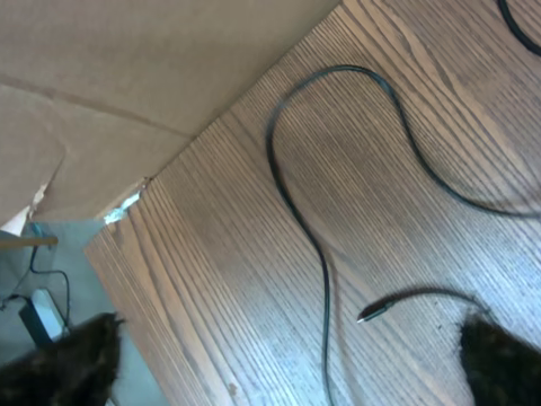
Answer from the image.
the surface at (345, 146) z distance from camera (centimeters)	33.3
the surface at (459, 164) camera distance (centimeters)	29.6
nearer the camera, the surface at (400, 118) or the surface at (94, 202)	surface at (400, 118)
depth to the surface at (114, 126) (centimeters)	31.2
